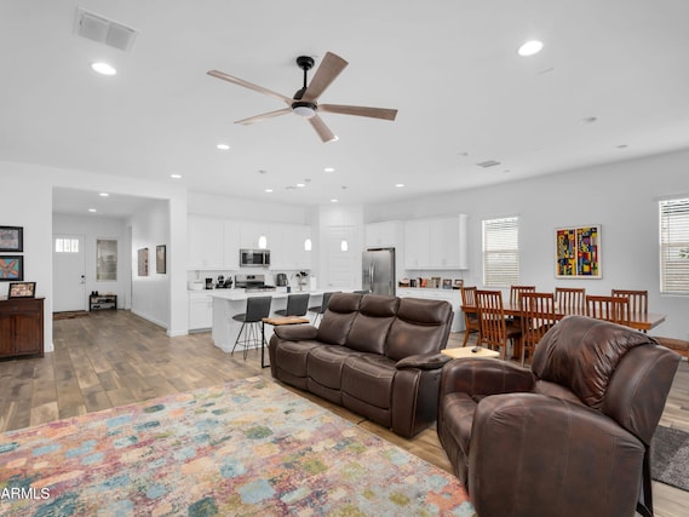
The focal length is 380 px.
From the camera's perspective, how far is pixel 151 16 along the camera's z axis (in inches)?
93.1

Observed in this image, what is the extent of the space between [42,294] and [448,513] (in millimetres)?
6416

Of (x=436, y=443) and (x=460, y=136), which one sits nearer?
(x=436, y=443)

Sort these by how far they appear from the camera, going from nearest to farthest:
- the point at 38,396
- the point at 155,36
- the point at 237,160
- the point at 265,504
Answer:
1. the point at 265,504
2. the point at 155,36
3. the point at 38,396
4. the point at 237,160

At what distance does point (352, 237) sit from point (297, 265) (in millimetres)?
1551

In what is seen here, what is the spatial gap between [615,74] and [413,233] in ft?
17.7

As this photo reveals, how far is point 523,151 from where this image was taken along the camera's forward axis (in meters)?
5.14

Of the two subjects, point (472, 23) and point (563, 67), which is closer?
point (472, 23)

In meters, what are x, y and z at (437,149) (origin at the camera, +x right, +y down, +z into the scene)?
(1.24, -1.45, 5.04)

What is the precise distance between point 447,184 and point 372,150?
2.61m

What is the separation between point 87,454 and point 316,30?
327 centimetres

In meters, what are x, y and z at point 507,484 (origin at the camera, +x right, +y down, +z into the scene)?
(0.77, 1.07, 1.79)

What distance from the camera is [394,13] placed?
2.33m

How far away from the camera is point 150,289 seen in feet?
28.6

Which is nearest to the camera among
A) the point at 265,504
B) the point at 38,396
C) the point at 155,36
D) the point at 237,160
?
the point at 265,504

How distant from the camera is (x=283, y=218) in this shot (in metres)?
9.56

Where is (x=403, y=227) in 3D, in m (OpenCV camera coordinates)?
(1.34, -0.71, 8.58)

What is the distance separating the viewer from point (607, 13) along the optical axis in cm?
233

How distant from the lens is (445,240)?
7747 millimetres

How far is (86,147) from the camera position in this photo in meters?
4.89

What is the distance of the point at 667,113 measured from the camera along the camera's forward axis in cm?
382

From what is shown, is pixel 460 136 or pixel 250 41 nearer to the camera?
pixel 250 41

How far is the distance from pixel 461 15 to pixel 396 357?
8.84 ft
